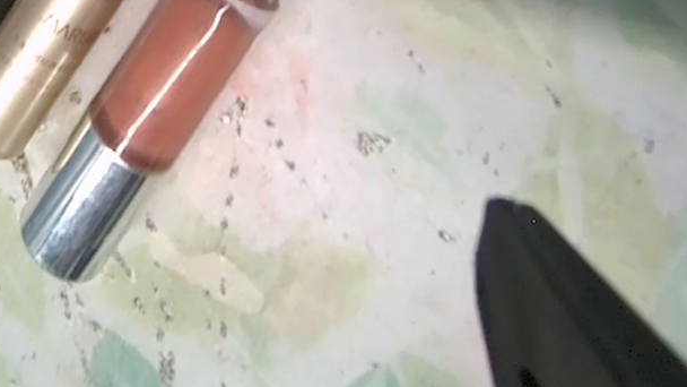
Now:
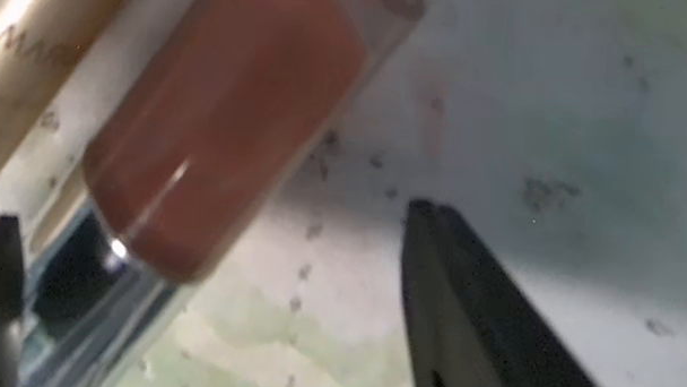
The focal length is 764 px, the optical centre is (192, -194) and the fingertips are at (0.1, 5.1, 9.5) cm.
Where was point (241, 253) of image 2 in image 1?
[186, 178]
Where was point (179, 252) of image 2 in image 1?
[146, 158]
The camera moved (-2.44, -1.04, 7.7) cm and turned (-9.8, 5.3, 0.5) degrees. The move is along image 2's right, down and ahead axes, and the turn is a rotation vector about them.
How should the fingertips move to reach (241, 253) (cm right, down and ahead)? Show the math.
Match in image 1: (186, 178)
Lens distortion: small
With the camera's turn undone = (186, 178) rotated by (9.8, -5.3, -0.5) degrees = (120, 29)
Disparity in y = 29 − 253 = -224 px
Pixels from centre = 29 − (-194) = 223 px
Depth = (focal length × move down − pixels from centre × move ahead) ÷ disparity = (764 × (-1.04) − 223 × 7.7) ÷ (-224) = (-794.56 − 1717.1) ÷ (-224) = -2511.66 ÷ (-224) = 11.2 cm
Right of the camera ≈ 0.7 cm
Down from the camera ≈ 6.1 cm
From the fingertips = (right, down, depth) − fingertips = (0.7, 6.1, 11.2) − (0.1, 5.1, 9.5) = (0.6, 1.0, 1.7) cm
If I closed now, would that point be between the fingertips? maybe
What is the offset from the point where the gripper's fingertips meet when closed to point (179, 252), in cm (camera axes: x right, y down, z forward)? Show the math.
Match in image 1: (146, 158)
Lens distortion: small
With the camera's turn undone = (146, 158) rotated by (9.8, -5.3, -0.5) degrees = (82, 13)
Disparity in y = 13 − 252 = -239 px
Pixels from centre = 13 − (-194) = 207 px
Depth = (focal length × move down − pixels from centre × move ahead) ÷ disparity = (764 × (-1.04) − 207 × 7.7) ÷ (-239) = (-794.56 − 1593.9) ÷ (-239) = -2388.46 ÷ (-239) = 10.0 cm
Right of the camera ≈ -0.2 cm
Down from the camera ≈ 5.4 cm
From the fingertips = (right, down, depth) − fingertips = (-0.2, 5.4, 10.0) − (0.1, 5.1, 9.5) = (-0.3, 0.3, 0.5) cm
If I closed now, would that point be between the fingertips? yes
